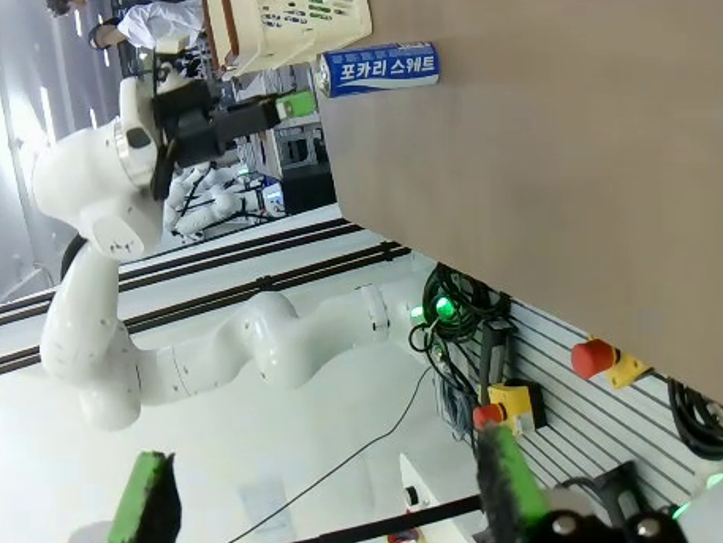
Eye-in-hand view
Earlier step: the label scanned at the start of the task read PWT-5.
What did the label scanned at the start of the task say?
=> PWT-5
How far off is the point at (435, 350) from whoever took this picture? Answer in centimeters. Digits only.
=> 108.3
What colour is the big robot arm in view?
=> The robot arm is white.
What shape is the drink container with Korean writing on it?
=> A cylinder
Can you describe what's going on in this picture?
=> A white robot arm with a dark gripper reaches toward a brown tabletop in what looks like a lab, and the whole view is turned on its side. A drink can and a plastic basket sit near the table's edge, while cables and emergency stop buttons are mounted nearby. A person and more robotic equipment can be seen in the background.
